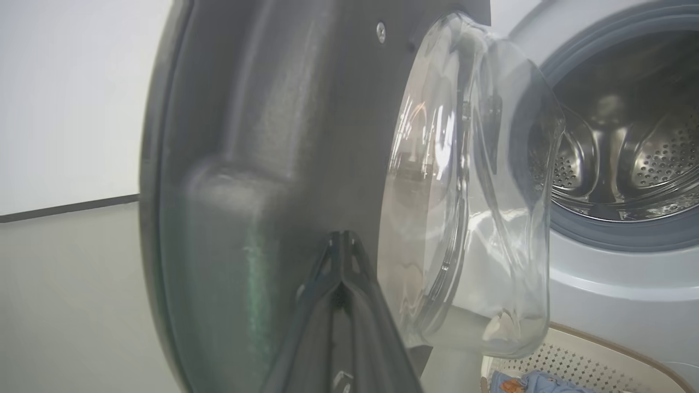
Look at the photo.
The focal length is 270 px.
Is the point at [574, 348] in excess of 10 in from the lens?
yes

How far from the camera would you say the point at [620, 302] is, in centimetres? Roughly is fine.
about 40 cm

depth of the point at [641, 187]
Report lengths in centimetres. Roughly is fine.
about 37 cm

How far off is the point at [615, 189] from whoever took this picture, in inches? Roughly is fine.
about 16 in

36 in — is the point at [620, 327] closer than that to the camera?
yes

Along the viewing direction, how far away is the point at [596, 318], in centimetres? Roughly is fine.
about 43 cm

